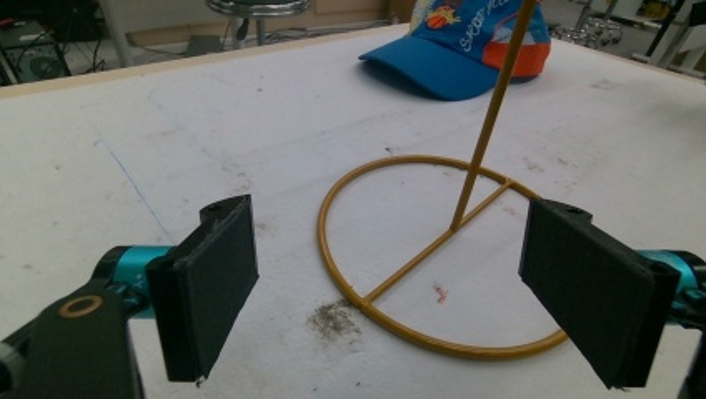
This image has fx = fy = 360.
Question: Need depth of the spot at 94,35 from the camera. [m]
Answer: 2.005 m

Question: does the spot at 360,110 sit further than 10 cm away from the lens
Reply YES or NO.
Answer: YES

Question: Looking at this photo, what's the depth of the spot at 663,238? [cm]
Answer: 22.8 cm

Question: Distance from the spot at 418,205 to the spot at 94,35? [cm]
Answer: 249.0 cm

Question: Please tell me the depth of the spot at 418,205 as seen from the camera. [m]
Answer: 0.233 m

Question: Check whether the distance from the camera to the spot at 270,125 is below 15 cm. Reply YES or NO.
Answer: NO

